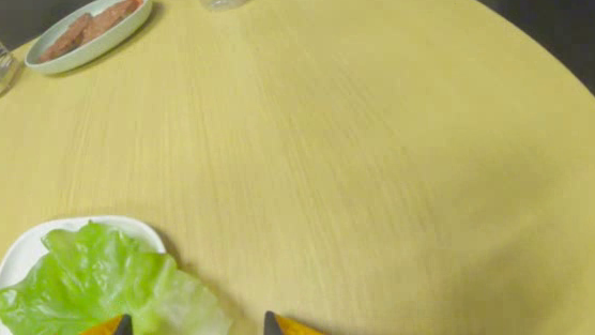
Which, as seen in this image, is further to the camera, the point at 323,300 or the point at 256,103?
the point at 256,103

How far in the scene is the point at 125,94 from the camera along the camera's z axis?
0.307 m

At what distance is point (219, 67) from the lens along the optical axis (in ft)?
1.010

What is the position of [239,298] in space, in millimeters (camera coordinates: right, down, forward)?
(-28, 80, 174)

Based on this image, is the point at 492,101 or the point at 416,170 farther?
the point at 492,101

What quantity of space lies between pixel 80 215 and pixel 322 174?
0.178 m

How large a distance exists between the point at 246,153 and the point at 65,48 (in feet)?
1.251

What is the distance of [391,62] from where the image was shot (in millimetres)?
281

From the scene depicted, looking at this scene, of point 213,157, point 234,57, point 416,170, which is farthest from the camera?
point 234,57

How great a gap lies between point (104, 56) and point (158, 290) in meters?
0.365

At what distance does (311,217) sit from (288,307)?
2.37 inches

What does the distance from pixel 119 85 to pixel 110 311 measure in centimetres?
27.0

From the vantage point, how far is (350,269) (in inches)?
7.04

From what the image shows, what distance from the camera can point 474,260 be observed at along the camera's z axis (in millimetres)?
172

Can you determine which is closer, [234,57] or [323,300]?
[323,300]

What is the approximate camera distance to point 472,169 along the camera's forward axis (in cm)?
20.8

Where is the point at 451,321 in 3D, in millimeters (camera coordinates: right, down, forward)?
(85, 86, 153)

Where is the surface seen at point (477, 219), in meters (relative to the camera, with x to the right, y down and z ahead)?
(0.109, 0.032, 0.187)

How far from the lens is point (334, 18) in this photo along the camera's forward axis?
1.110 feet

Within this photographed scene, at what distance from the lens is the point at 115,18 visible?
40.8cm

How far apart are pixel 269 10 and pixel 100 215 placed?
1.031ft

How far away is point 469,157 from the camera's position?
0.214 metres

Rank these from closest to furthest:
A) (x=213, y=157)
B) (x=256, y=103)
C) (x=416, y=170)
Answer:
(x=416, y=170) → (x=213, y=157) → (x=256, y=103)
